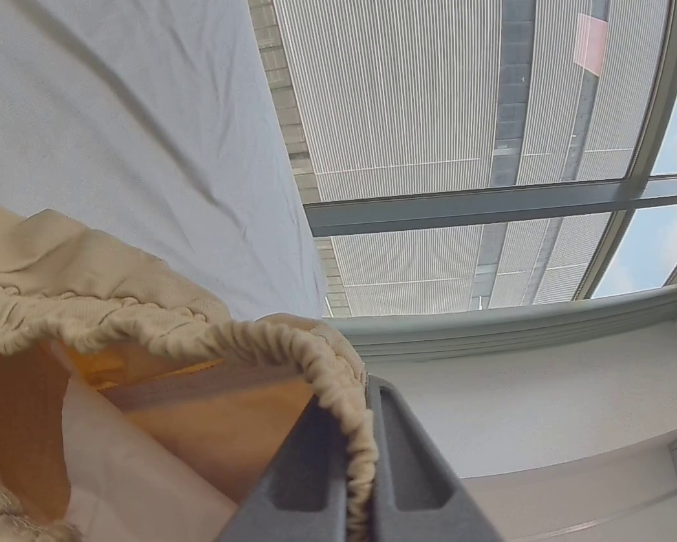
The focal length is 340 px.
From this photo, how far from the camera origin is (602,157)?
49.97 inches

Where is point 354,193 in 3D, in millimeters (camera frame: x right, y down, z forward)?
(74, -356, 1523)

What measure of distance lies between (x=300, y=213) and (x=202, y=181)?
2.392ft

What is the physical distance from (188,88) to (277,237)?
22.88 inches

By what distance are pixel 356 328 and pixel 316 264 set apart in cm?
58.0

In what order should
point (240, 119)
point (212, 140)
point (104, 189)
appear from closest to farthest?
point (104, 189) → point (212, 140) → point (240, 119)

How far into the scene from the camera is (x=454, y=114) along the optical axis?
1.180 m

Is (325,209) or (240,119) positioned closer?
(240,119)

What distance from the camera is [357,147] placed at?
4.359 feet

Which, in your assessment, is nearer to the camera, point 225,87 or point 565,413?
point 225,87

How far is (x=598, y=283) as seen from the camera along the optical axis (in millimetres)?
1860

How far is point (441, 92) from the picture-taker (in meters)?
1.116

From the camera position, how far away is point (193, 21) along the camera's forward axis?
0.538m

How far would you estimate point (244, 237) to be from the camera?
840 mm

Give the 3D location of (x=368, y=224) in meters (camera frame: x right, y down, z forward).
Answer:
(0.136, -0.208, 1.488)

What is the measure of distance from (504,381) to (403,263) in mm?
1129

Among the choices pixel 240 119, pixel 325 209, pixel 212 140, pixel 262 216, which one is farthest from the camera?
pixel 325 209

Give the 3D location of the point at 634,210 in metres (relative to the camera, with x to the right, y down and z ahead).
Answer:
(1.567, -0.250, 1.382)

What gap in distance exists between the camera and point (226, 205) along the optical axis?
740 mm

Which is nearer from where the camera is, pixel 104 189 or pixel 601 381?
pixel 104 189

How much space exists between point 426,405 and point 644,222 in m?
1.707

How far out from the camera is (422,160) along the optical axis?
1.359 m

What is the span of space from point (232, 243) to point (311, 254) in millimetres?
724
